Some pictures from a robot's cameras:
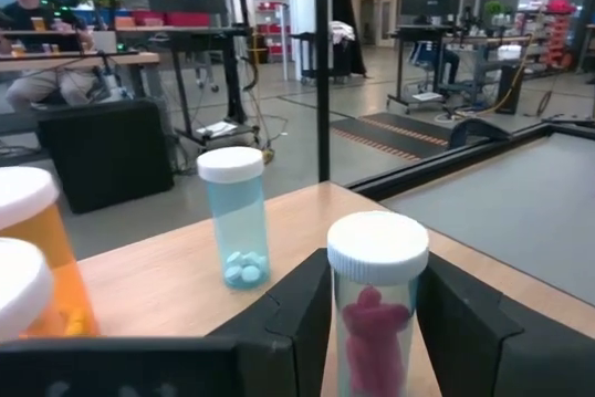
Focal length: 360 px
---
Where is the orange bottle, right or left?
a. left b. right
a
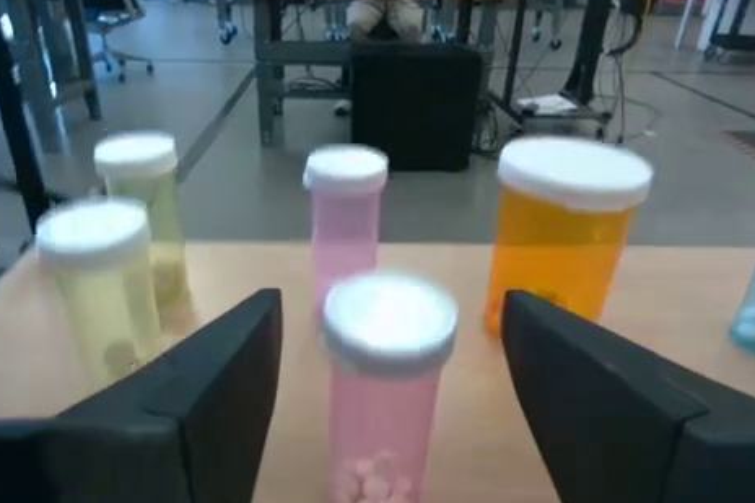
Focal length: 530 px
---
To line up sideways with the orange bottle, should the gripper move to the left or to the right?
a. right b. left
a
